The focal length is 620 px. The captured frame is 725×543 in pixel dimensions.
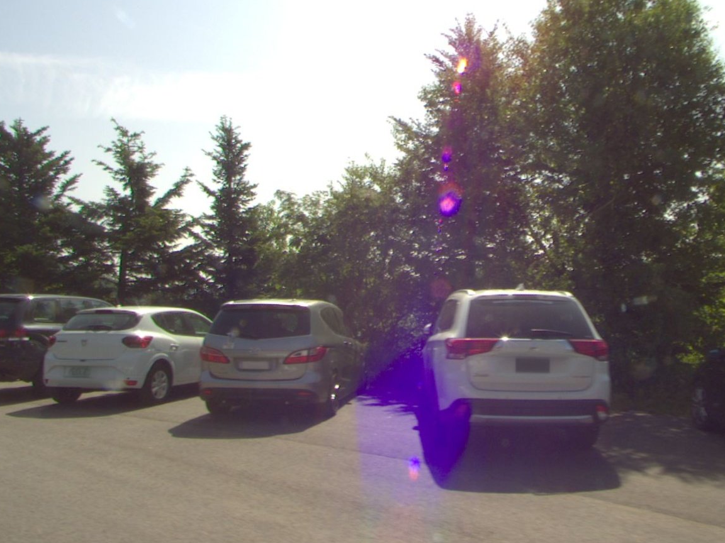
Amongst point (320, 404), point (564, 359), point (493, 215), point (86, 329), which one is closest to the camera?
point (564, 359)

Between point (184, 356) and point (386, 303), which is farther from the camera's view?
point (386, 303)

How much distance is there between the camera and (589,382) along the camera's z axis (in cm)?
572

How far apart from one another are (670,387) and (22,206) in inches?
848

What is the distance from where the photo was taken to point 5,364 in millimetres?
10407

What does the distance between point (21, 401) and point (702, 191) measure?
12749 millimetres

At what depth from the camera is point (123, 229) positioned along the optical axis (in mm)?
24783

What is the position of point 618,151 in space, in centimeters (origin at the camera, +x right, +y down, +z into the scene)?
(483, -218, 1126)

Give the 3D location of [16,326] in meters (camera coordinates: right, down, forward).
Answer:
(-5.54, 0.87, 10.57)

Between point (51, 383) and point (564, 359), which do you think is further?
point (51, 383)

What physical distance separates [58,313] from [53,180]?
42.8 ft

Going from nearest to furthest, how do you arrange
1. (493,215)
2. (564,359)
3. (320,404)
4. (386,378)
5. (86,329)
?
(564,359), (320,404), (86,329), (386,378), (493,215)

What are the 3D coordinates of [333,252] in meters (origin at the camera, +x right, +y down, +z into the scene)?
(-0.67, -0.43, 15.39)

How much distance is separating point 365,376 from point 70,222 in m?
15.7

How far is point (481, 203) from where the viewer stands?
1260 centimetres

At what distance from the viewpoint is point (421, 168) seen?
49.2 ft

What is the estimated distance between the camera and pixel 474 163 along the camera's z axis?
13.9 m

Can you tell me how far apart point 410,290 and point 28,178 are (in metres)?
15.2

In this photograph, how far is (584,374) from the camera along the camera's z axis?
5.71 m

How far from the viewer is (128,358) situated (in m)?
9.47

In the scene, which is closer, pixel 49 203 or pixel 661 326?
pixel 661 326

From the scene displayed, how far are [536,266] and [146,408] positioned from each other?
8922mm

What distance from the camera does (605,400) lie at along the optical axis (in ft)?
18.7
